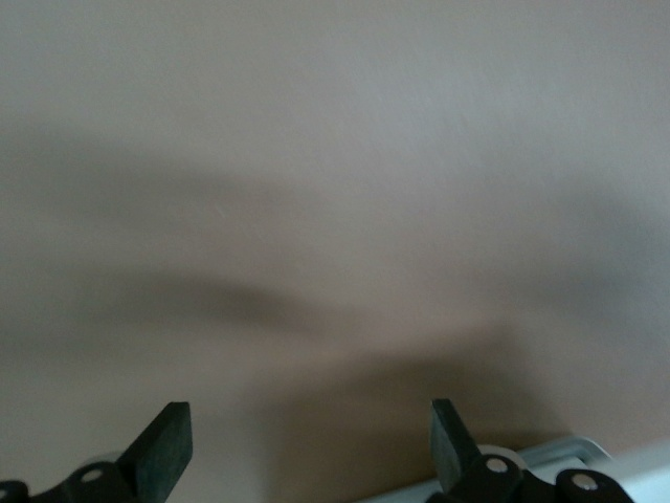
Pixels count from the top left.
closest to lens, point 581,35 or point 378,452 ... point 581,35
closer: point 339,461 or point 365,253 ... point 365,253
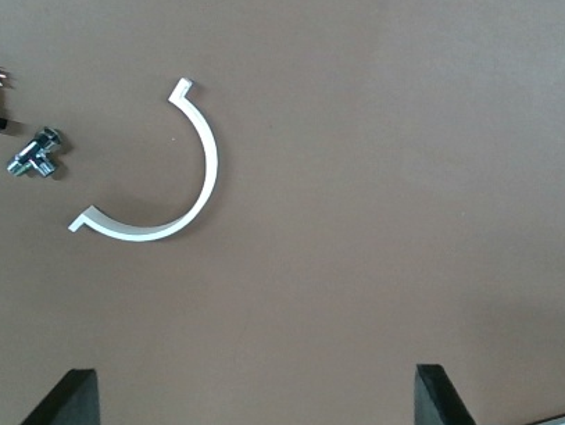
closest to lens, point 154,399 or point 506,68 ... point 506,68
